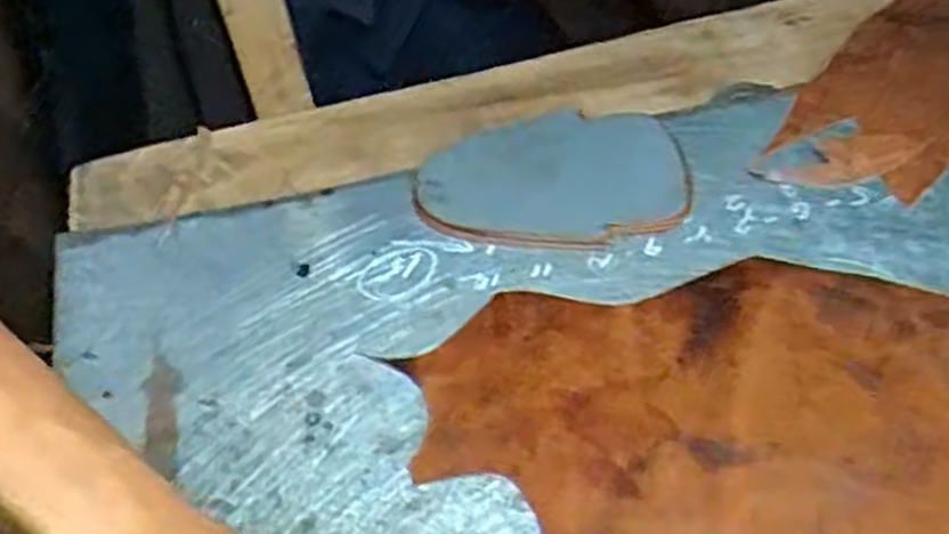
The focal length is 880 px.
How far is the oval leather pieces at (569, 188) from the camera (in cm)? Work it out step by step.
Edge pixels: (414, 179), (692, 179)
Actual size ≈ 16.2 cm
Apparent size = 692 - 414 = 278 px
Depth = focal length · actual size / apparent size = 880 · 16.2 / 278 = 51.3 cm
